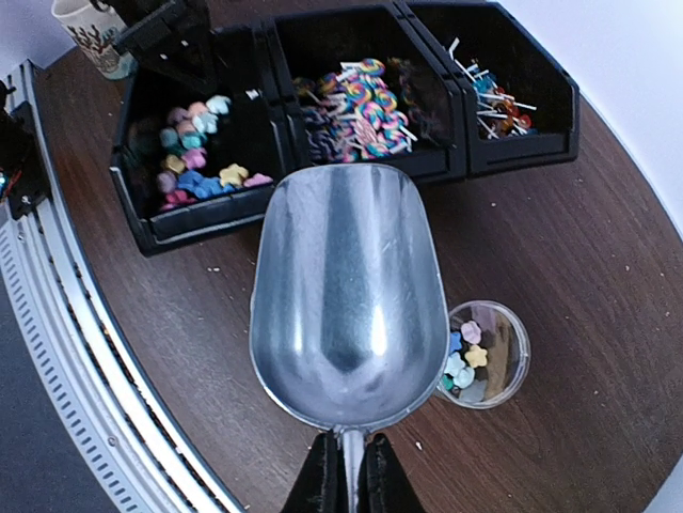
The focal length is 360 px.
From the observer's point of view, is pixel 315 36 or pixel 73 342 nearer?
pixel 315 36

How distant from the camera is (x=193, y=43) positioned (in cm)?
24.3

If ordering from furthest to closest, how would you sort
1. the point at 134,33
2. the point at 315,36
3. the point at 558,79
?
the point at 315,36
the point at 558,79
the point at 134,33

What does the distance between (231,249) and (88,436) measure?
268 millimetres

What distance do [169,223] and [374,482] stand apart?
215mm

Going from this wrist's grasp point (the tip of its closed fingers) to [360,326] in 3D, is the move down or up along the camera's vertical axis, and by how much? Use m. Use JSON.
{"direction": "up", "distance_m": 0.031}

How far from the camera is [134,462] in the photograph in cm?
28.9

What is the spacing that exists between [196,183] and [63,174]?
0.258 m

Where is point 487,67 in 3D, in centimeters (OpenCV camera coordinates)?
(15.0, -20.0, 33.4)

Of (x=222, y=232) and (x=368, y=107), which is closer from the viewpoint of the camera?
(x=222, y=232)

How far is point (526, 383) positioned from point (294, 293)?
33.8cm

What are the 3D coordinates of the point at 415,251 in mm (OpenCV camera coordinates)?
(23, -1, 121)

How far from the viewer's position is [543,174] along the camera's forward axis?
1.338 ft

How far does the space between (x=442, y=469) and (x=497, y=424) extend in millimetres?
76

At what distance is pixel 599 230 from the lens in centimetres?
39.8

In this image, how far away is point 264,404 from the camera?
0.321 meters

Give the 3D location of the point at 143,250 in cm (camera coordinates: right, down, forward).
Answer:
(-14.3, -0.2, 22.6)

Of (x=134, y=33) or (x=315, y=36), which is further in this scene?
(x=315, y=36)

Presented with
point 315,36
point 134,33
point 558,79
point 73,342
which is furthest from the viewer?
point 73,342

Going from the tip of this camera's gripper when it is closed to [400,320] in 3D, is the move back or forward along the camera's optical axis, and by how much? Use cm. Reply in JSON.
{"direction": "forward", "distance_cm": 2.2}

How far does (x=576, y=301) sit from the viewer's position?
1.221ft

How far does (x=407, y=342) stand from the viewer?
0.109 metres

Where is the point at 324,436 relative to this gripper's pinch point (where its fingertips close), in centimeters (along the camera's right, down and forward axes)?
(-0.7, -0.8, -0.7)

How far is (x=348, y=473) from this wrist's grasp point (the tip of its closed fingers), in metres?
0.020

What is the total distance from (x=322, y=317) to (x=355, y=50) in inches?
11.49

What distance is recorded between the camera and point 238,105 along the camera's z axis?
0.312 m

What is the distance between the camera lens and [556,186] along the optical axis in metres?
0.406
